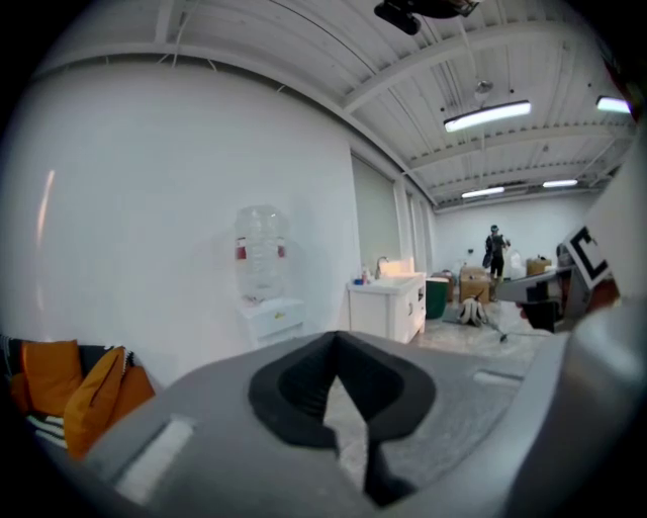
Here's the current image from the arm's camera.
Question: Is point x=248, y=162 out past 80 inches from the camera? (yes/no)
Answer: No.

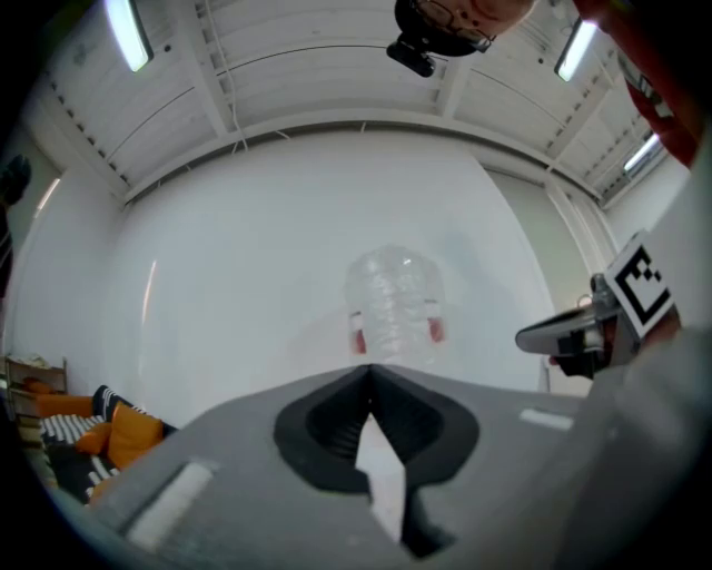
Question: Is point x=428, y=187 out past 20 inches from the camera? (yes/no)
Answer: Yes.

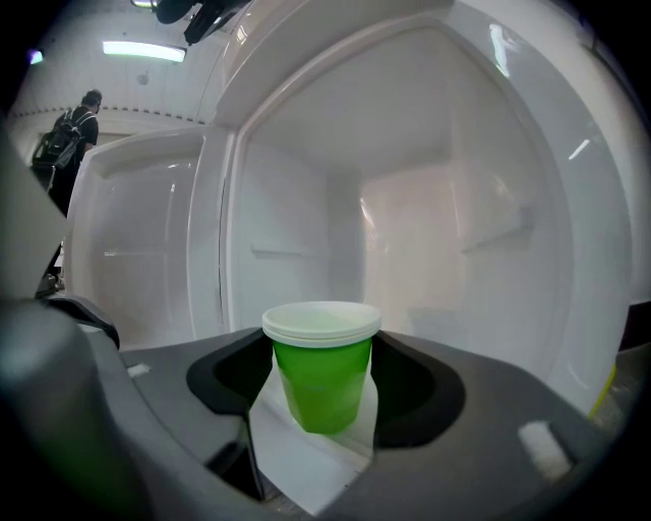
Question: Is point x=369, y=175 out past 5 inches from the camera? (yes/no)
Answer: Yes.

